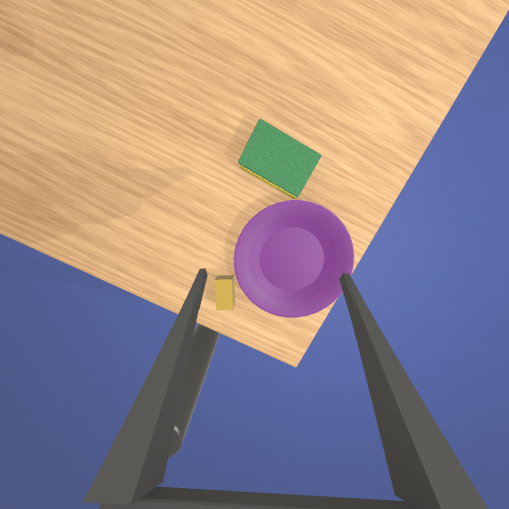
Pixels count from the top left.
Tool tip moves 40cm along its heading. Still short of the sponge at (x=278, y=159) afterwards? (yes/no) No.
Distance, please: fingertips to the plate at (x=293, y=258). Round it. Something like 18cm.
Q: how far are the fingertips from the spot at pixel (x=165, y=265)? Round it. I'd put it at 24cm.
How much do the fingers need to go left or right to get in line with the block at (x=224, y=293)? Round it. Something like 6cm left.
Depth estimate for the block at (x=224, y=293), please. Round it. Around 29cm.
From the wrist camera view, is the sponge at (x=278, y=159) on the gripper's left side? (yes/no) No.
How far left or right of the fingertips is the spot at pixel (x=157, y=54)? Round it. 16cm left or so.
